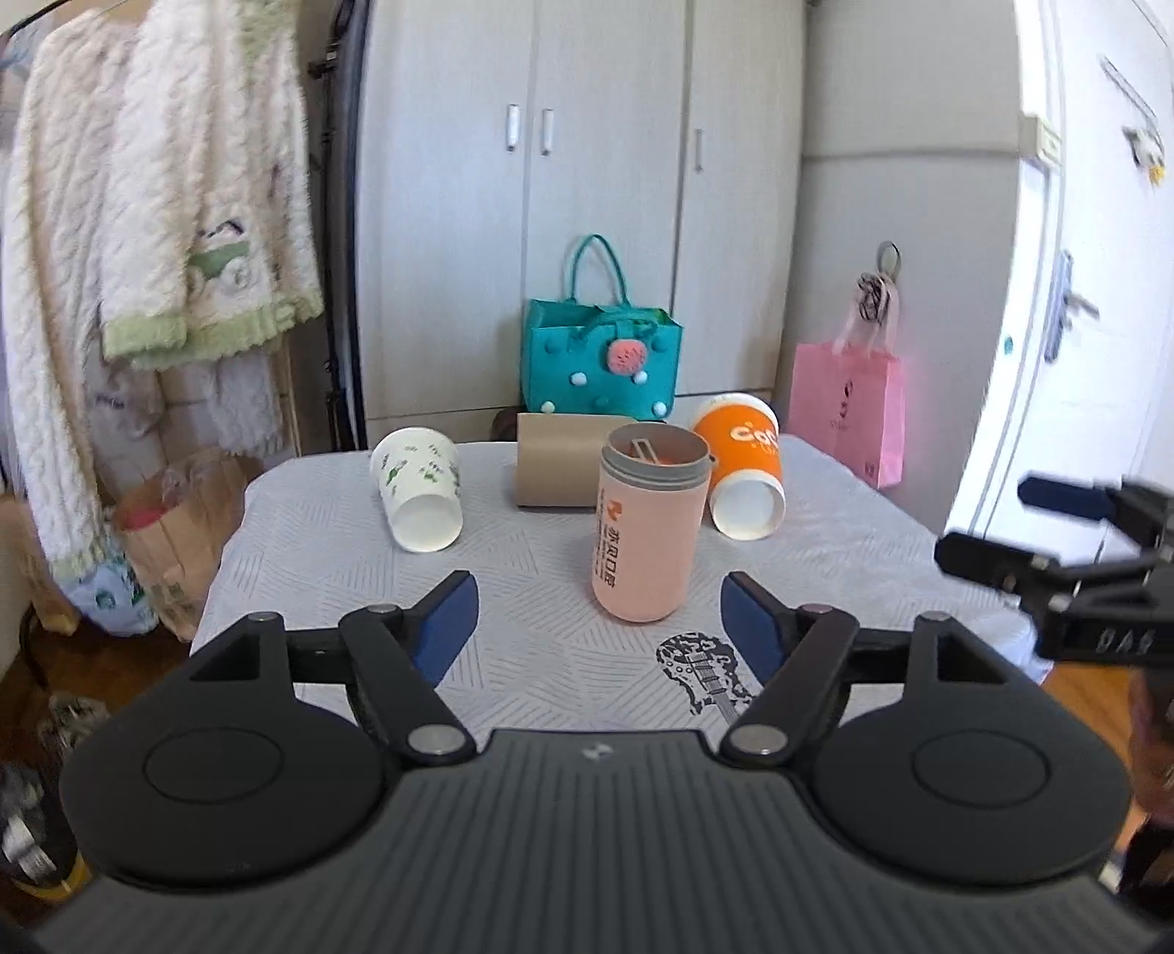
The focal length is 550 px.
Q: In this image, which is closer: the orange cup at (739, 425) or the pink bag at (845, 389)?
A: orange cup
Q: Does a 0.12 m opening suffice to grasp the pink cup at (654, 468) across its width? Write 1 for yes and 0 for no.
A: 1
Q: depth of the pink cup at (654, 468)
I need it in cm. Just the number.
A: 27.3
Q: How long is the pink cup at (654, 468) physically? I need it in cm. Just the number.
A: 11.9
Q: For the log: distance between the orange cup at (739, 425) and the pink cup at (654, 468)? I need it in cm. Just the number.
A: 21.1
